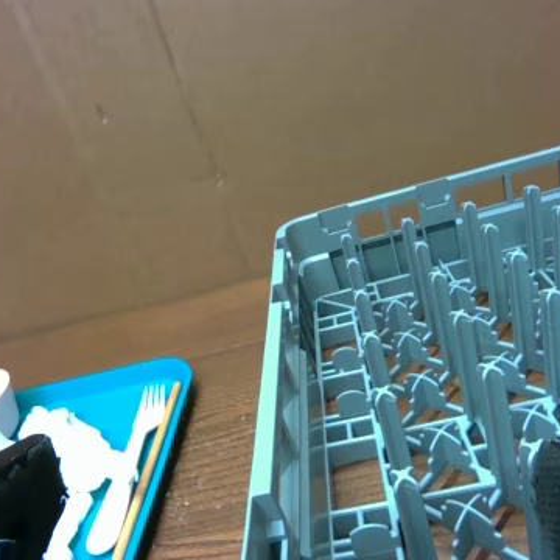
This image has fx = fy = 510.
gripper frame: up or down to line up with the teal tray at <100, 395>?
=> Down
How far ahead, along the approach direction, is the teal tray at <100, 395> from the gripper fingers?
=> Approx. 0.326 meters
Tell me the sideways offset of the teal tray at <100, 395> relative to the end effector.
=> Left 0.195 meters
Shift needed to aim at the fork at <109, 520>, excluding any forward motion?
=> Left 0.127 meters; down 0.216 meters
